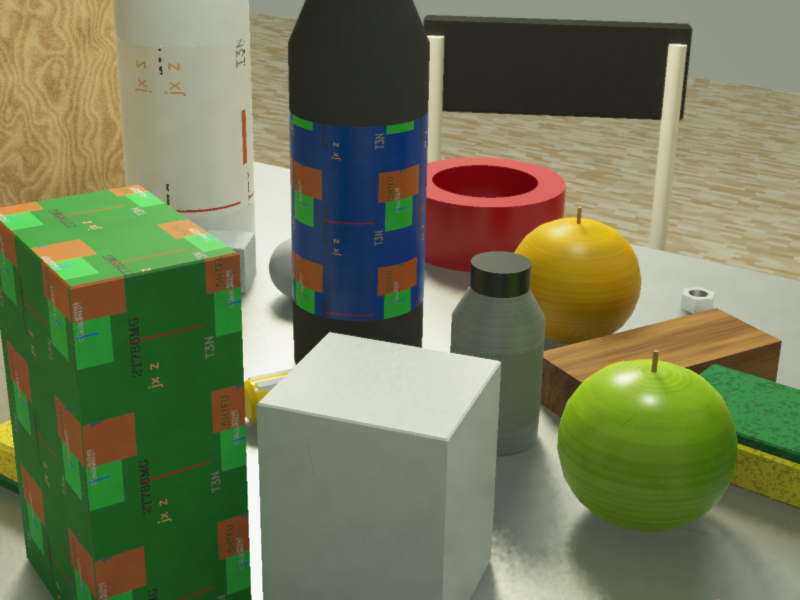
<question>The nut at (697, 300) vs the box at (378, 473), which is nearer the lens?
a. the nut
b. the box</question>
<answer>b</answer>
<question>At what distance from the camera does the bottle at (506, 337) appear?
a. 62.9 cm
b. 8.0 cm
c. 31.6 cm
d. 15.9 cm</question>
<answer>a</answer>
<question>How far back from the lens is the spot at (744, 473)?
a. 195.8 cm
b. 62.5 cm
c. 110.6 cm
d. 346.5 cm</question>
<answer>b</answer>
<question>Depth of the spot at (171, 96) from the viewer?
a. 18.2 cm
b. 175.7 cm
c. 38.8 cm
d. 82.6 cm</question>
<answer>d</answer>
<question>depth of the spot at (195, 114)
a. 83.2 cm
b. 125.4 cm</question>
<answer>a</answer>
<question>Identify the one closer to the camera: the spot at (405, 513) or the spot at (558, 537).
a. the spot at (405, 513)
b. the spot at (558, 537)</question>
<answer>a</answer>
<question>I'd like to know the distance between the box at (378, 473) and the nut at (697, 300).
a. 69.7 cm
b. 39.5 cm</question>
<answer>b</answer>
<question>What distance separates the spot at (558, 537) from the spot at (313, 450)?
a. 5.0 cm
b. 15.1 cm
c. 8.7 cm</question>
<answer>b</answer>
